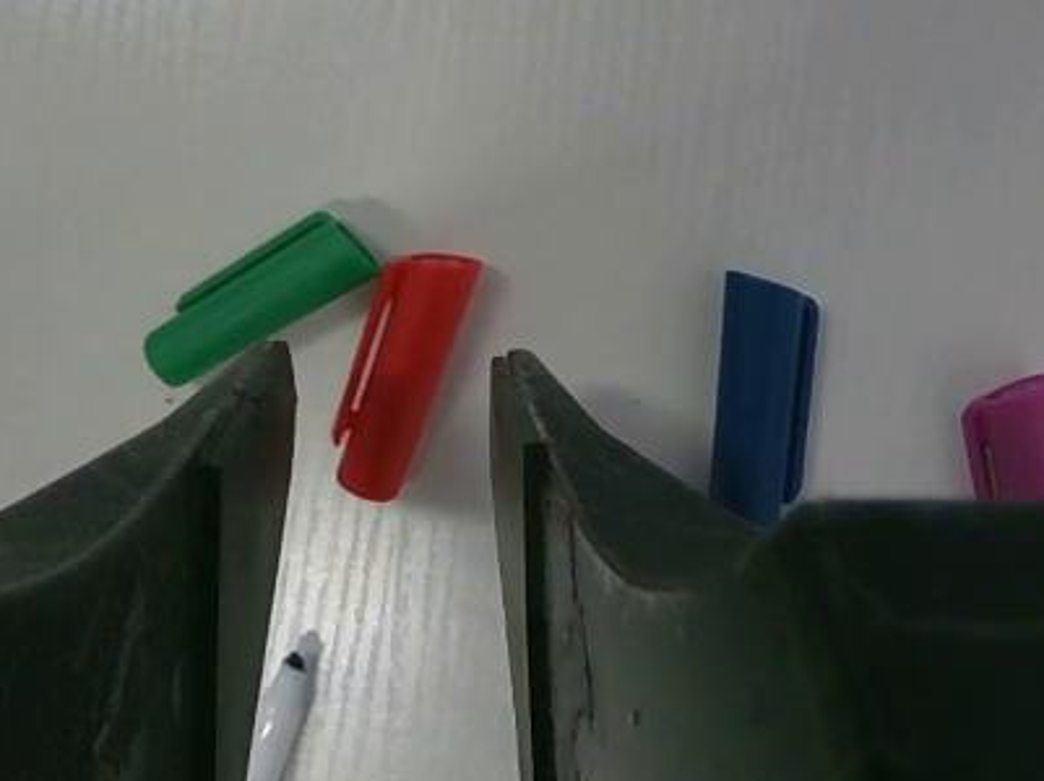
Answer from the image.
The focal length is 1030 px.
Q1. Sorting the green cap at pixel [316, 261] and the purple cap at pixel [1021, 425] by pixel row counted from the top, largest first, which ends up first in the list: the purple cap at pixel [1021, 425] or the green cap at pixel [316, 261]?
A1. the purple cap

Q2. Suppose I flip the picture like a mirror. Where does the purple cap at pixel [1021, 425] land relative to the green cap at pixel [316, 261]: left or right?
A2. left

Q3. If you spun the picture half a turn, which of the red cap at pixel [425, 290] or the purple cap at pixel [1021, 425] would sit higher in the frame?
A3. the purple cap

